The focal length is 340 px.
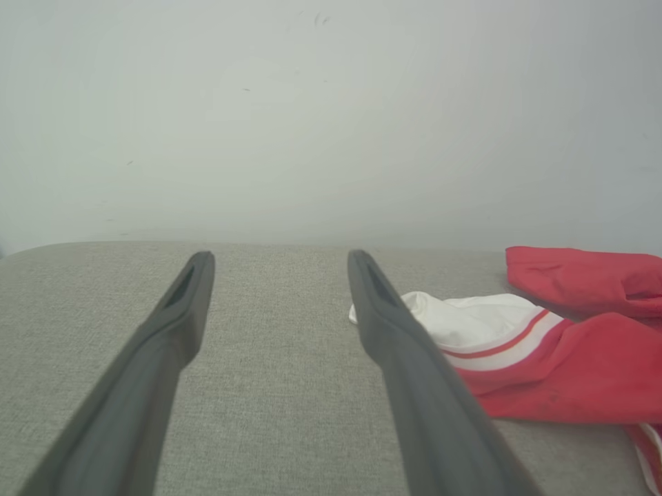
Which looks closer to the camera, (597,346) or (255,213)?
(597,346)

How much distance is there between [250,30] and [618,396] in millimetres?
540

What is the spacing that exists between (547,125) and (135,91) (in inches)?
25.22

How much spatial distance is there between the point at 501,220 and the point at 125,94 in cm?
65.8

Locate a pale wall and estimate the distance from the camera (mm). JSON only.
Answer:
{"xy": [295, 124], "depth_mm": 519}

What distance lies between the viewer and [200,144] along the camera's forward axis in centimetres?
52.4

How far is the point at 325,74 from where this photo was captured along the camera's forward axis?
1.599ft

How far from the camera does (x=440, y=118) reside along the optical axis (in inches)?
20.80

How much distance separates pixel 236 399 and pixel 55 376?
0.132 meters

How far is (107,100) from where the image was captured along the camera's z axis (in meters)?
0.481

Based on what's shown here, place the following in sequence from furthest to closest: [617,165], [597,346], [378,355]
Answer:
[617,165], [597,346], [378,355]

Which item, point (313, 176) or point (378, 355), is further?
point (313, 176)

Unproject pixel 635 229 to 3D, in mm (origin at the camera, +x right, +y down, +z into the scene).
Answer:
(546, -33, 642)

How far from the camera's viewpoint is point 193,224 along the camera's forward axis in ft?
1.945

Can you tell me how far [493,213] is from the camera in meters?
0.610

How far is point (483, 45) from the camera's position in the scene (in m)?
0.484

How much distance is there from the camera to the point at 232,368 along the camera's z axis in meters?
0.235

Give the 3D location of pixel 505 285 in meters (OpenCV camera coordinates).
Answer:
(0.174, 0.038, 0.359)

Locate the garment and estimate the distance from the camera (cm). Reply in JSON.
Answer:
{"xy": [598, 358], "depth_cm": 21.9}
